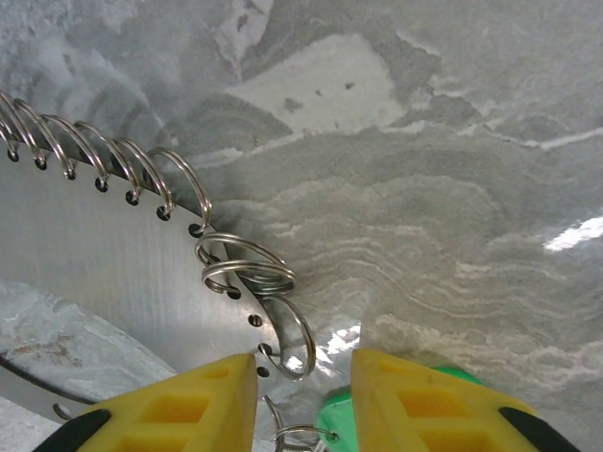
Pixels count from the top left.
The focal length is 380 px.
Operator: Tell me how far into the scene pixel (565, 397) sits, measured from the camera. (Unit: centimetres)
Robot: 8.7 cm or so.
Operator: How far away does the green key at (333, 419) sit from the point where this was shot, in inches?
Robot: Maybe 4.2 in.
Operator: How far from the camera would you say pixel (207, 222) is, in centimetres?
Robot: Approximately 9.5 cm.
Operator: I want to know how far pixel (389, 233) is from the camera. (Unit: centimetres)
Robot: It's roughly 8.6 cm from the lens.
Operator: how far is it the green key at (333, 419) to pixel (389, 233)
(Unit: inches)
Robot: Somewhere around 2.3 in.
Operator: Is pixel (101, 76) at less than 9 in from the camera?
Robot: Yes
